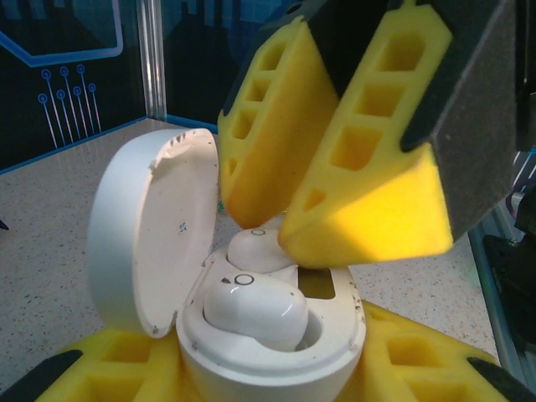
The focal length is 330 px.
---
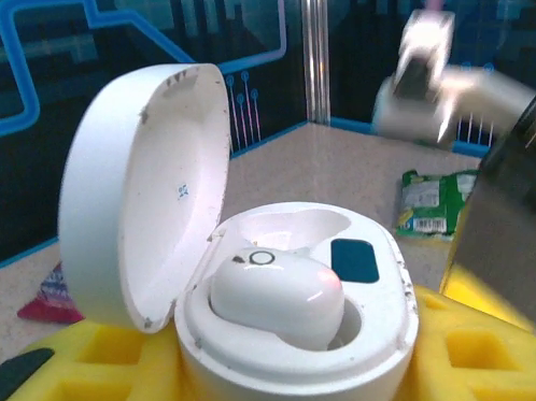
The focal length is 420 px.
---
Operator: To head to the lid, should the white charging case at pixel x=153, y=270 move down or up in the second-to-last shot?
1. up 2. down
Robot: 1
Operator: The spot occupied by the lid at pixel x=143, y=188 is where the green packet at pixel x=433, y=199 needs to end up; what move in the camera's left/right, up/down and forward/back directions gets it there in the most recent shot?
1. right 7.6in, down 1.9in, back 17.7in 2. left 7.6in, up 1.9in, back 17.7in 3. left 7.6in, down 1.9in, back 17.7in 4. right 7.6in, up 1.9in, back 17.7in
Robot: 2
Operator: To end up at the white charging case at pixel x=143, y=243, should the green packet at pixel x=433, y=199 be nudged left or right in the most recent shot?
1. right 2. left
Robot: 2
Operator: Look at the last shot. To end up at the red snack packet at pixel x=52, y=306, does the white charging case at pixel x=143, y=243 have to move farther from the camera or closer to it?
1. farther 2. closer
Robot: 1
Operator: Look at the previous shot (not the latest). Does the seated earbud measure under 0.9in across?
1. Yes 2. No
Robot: 1
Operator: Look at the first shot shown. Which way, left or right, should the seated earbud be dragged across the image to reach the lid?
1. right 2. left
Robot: 2
